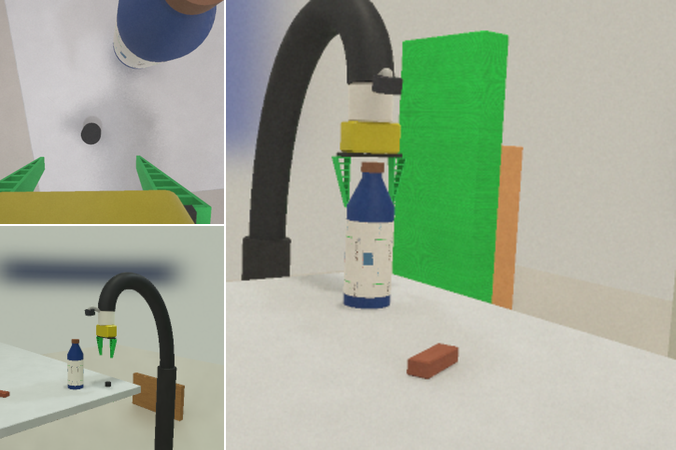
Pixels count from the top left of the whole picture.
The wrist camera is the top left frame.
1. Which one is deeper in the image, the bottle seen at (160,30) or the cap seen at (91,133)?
cap
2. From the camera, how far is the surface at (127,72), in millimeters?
273
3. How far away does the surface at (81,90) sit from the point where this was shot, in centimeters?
27.5
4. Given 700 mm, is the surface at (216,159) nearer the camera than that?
yes
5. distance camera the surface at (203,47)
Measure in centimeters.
27.0
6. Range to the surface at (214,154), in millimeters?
292
